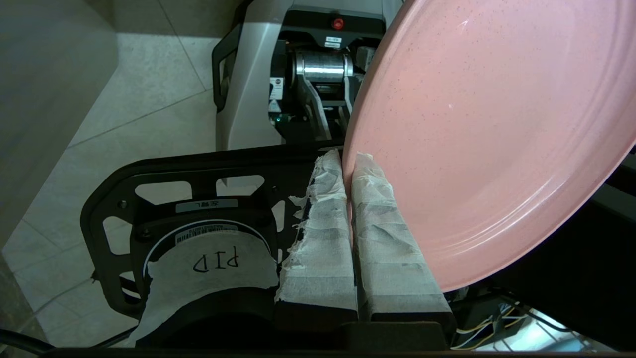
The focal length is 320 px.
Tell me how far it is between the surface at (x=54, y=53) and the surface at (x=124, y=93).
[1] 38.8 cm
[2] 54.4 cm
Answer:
2
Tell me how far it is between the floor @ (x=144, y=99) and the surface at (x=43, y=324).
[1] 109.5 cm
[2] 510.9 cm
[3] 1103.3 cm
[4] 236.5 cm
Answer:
1
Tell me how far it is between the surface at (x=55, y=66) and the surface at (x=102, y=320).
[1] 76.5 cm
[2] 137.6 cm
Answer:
2
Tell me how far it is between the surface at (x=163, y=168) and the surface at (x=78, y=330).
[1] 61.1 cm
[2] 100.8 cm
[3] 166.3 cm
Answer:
3
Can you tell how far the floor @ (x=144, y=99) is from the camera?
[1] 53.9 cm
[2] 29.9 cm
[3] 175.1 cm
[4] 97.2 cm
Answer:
4
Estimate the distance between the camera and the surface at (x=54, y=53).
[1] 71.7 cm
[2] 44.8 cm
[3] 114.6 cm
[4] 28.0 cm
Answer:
2
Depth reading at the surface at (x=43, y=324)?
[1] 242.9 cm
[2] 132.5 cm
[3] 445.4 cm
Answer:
2
